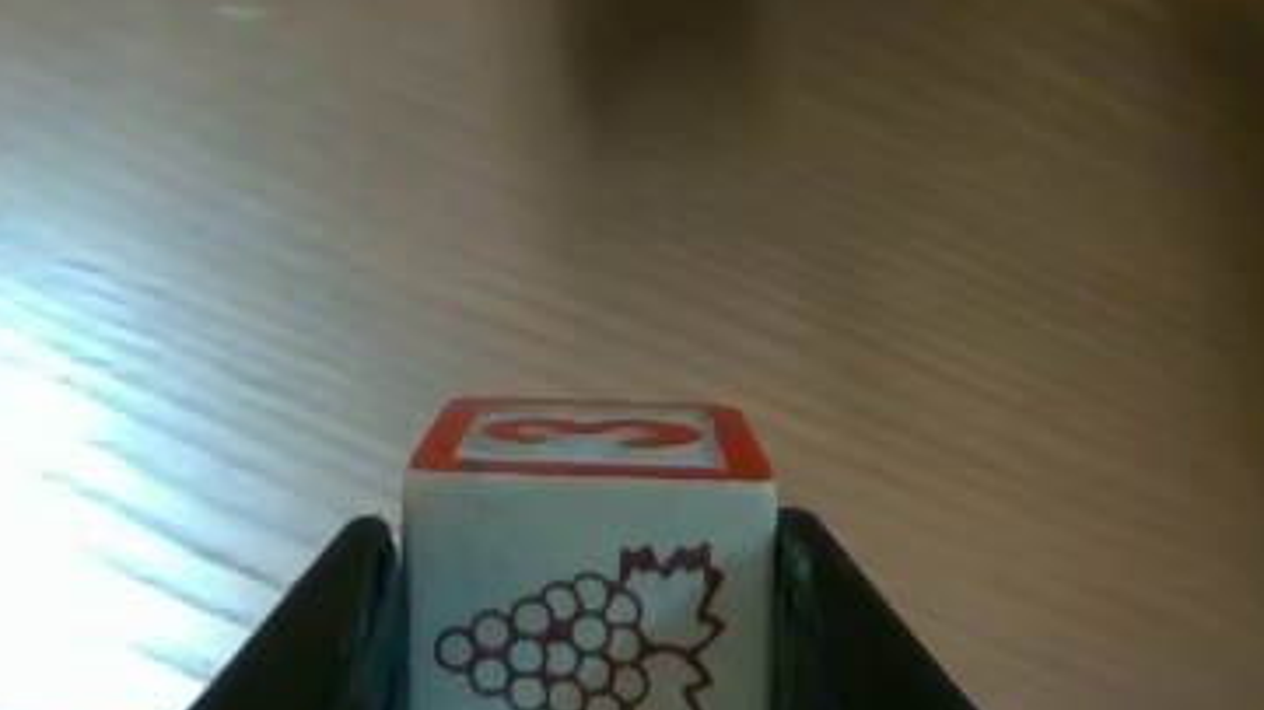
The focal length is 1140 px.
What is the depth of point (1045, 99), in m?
0.21
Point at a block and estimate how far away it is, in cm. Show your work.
Position in the image: (586, 505)
Opposite edges: (410, 614), (767, 618)
Size in the image = √((767 - 410)² + (618 - 614)²) = 357 px
True size ≈ 2.7 cm
Depth = focal length × true size / size in the image = 1140 × 2.7 / 357 = 8.6 cm
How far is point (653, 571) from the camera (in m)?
0.08
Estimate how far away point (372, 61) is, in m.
0.19
